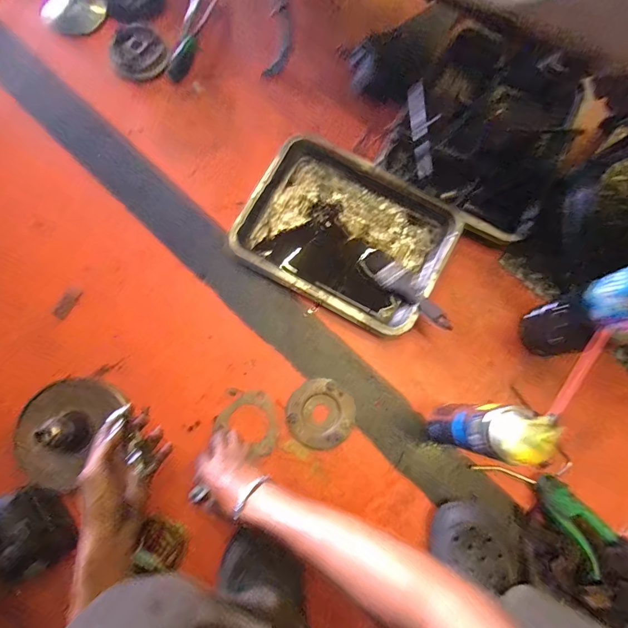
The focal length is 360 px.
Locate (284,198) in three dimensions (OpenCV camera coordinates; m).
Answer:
(-0.055, -0.218, 0.669)

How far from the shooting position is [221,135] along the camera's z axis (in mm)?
716

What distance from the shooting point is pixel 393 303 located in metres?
0.63

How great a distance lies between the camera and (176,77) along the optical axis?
2.435 ft

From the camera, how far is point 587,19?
0.36m

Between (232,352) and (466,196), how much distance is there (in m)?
0.50

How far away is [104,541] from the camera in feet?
1.23

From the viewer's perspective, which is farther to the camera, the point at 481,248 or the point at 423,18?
the point at 423,18

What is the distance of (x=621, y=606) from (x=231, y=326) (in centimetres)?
67.8

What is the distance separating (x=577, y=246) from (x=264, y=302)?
55.8 centimetres

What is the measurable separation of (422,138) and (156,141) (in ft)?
1.67

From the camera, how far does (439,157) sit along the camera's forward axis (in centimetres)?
62.5

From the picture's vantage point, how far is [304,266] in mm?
635

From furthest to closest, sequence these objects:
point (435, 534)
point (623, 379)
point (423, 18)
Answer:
point (423, 18)
point (623, 379)
point (435, 534)

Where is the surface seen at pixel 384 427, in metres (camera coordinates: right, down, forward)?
(0.117, 0.187, 0.587)

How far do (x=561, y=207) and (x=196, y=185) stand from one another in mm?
662

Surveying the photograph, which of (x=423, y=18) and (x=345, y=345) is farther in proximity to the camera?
(x=423, y=18)

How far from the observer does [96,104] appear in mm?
967

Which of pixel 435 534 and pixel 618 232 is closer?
pixel 435 534

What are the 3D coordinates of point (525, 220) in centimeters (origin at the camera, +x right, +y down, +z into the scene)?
(37.2, -16.4, 62.3)

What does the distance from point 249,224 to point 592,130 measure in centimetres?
70.6

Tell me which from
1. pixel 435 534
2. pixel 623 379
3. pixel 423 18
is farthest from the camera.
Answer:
pixel 423 18

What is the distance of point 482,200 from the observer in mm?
635
